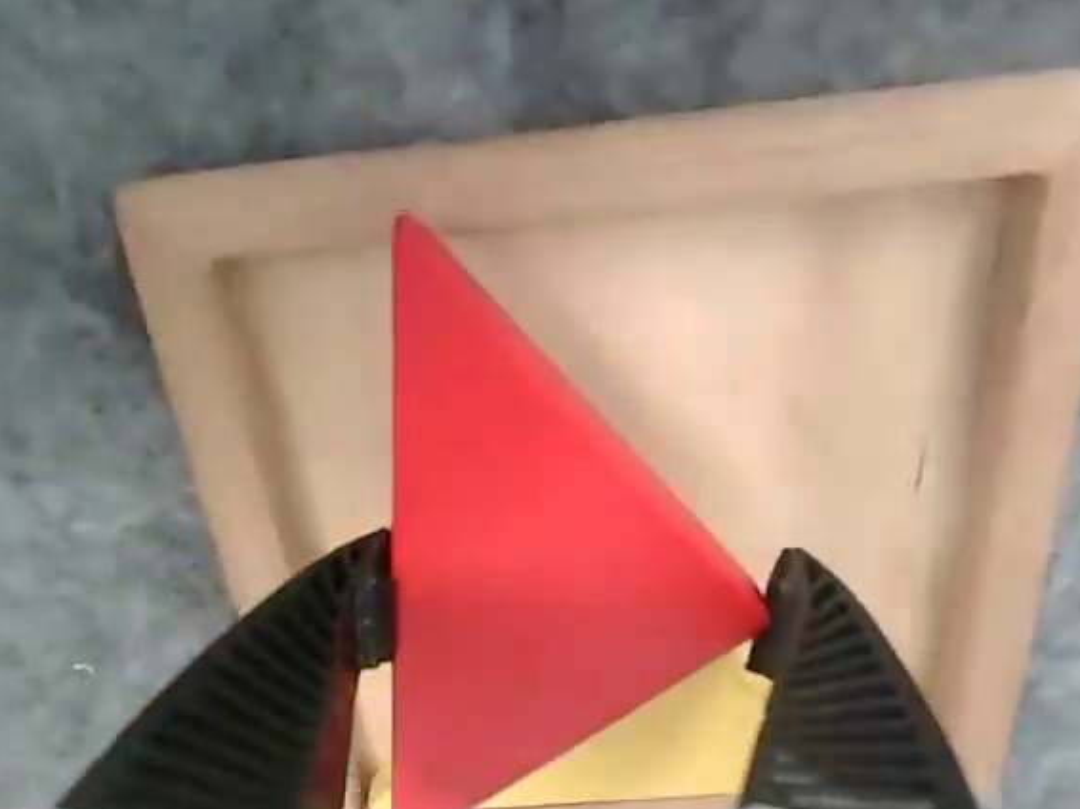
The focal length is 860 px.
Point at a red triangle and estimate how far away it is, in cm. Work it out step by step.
Position in the image: (521, 636)
Endpoints: (391, 534), (706, 532)
Size in the image = √((706 − 391)² + (534 − 532)²) = 315 px
Actual size ≈ 4.1 cm
Distance from the camera = focal length × actual size / size in the image = 860 × 4.1 / 315 = 11.2 cm
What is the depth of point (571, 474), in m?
0.107
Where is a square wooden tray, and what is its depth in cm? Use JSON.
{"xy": [166, 352], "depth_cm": 11.7}
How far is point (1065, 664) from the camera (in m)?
0.149
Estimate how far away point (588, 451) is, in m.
0.105
